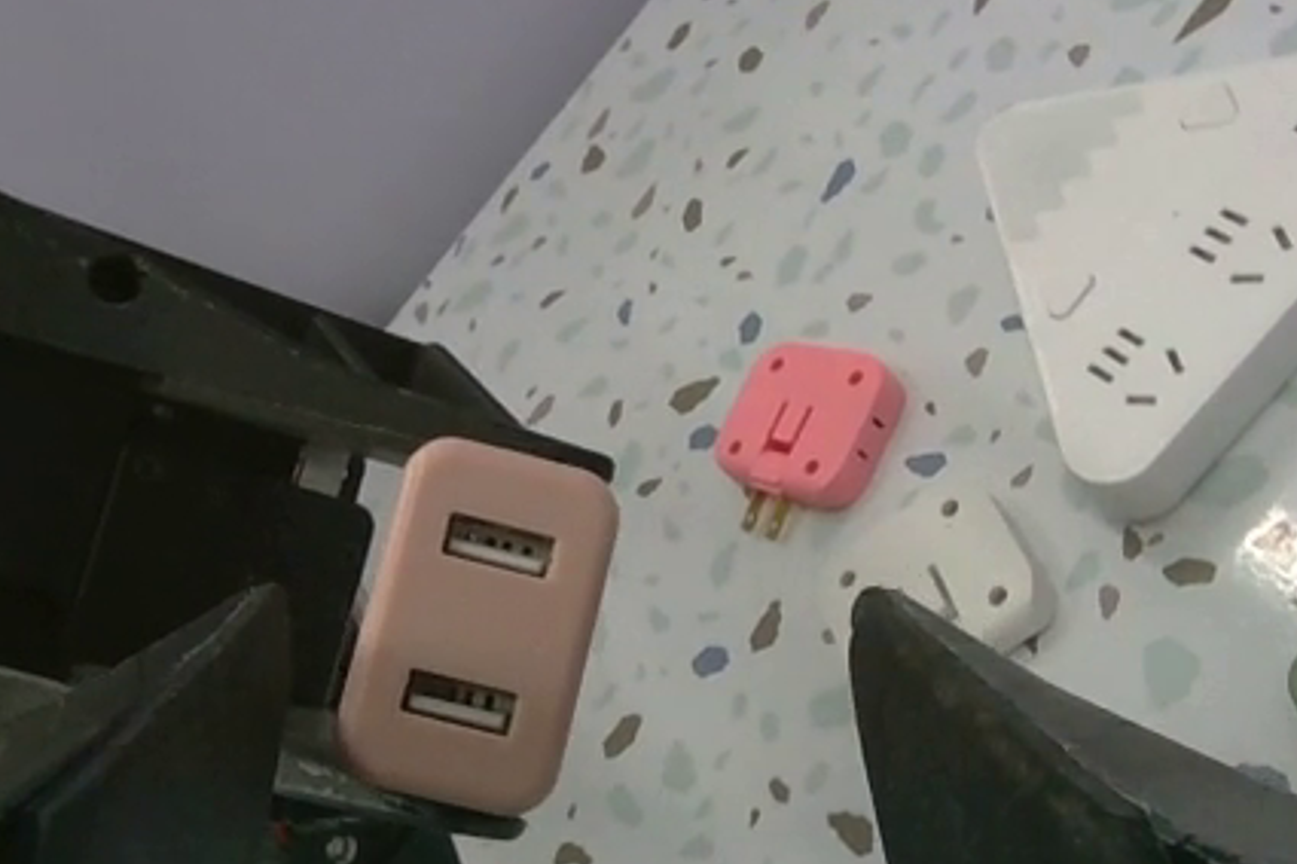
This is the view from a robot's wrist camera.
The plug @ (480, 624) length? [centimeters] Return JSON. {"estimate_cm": 4.0}
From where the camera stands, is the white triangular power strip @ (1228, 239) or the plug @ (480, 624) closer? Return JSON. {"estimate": "plug"}
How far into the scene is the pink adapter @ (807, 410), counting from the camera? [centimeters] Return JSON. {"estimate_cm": 43.3}
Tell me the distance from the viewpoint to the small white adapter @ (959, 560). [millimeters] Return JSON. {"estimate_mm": 359}
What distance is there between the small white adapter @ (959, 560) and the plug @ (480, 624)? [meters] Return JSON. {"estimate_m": 0.258}
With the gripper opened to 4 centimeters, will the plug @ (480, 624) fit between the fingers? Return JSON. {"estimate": true}
